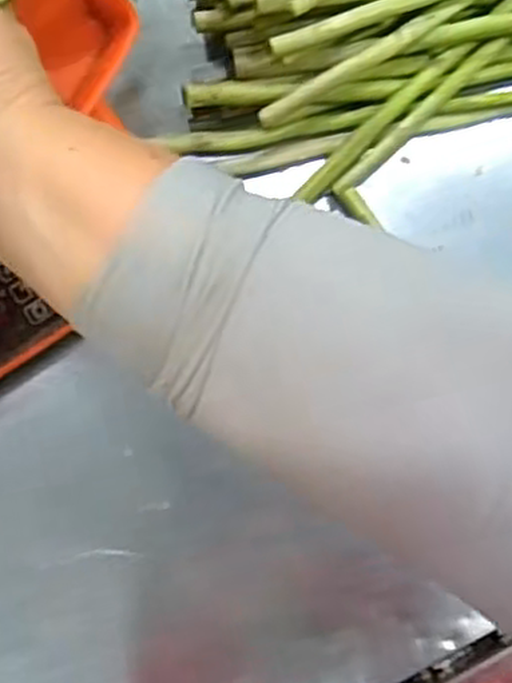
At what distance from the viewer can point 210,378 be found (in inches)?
11.76

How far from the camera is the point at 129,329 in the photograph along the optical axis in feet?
0.989

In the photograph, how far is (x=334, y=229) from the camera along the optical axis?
0.294 m

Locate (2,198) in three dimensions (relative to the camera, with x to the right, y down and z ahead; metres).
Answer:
(-0.094, -0.053, 0.312)

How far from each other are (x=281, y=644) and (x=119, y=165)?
0.327m

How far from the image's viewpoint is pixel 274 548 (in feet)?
1.736

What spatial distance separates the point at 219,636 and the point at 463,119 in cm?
35.1

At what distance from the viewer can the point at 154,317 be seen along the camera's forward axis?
0.968ft

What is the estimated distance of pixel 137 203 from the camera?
0.974ft

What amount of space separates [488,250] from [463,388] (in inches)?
12.09

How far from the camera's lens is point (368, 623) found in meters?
0.521

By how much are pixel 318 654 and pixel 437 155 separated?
1.021 ft

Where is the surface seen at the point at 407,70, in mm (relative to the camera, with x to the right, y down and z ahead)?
(94, -172, 551)

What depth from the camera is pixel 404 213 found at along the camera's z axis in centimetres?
55.4

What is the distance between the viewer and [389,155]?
1.801 ft

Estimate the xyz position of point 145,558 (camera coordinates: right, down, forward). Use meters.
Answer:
(-0.066, 0.126, 0.523)

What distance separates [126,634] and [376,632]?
142 mm

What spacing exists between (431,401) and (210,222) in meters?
0.091
